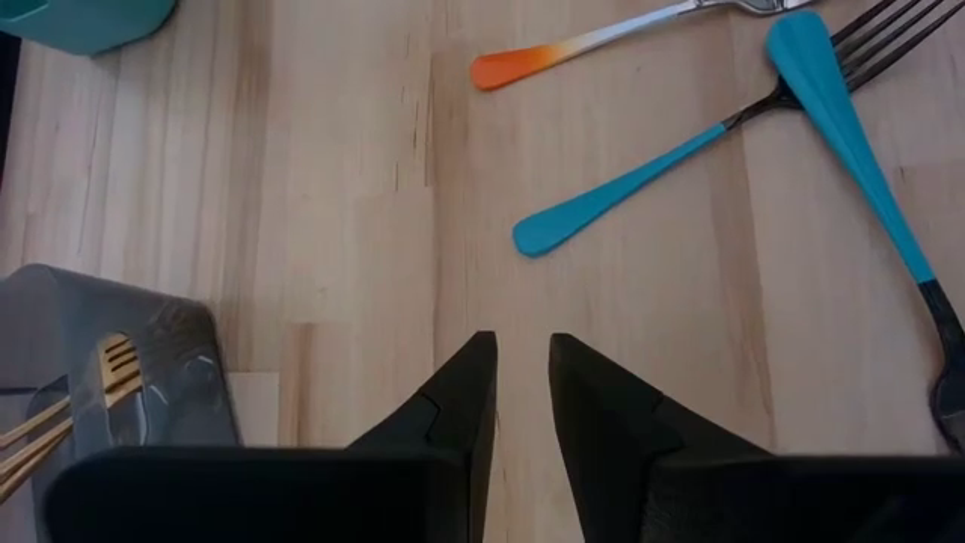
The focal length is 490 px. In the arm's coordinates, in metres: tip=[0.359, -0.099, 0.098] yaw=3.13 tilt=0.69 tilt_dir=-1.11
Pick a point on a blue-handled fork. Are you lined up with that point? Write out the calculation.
Blue-handled fork: pixel (866, 52)
Where the gripper would land if it went straight down: (597, 379)
Gap right in the image: about 0.110 m
Gap up in the image: about 0.118 m
Image right, in the arm's axes = (cos(yaw), sin(yaw)) = (cos(3.13), sin(3.13)) = (-1.000, 0.012)
Image up, in the arm's axes = (-sin(yaw), cos(yaw)) = (-0.012, -1.000)
Move = gap right * image right + gap up * image up = 0.110 * (-1.000, 0.012) + 0.118 * (-0.012, -1.000) = (-0.111, -0.117) m
Target = tip + move = (0.359, -0.099) + (-0.111, -0.117) = (0.248, -0.216) m
Length of the move = sqrt((-0.111)^2 + (-0.117)^2) = 0.161 m
Lined up (within 0.02 m)? 0.161 >= 0.02, so no
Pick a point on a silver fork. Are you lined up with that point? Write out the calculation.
Silver fork: pixel (504, 67)
Where the gripper would land if it went straight down: (597, 379)
Gap right in the image: about -0.034 m
Gap up in the image: about 0.149 m
Image right, in the arm's axes = (cos(yaw), sin(yaw)) = (cos(3.13), sin(3.13)) = (-1.000, 0.012)
Image up, in the arm's axes = (-sin(yaw), cos(yaw)) = (-0.012, -1.000)
Move = gap right * image right + gap up * image up = -0.034 * (-1.000, 0.012) + 0.149 * (-0.012, -1.000) = (0.032, -0.149) m
Target = tip + move = (0.359, -0.099) + (0.032, -0.149) = (0.391, -0.248) m
Length of the move = sqrt(0.032^2 + (-0.149)^2) = 0.152 m
Lined up (within 0.02 m)? 0.152 >= 0.02, so no
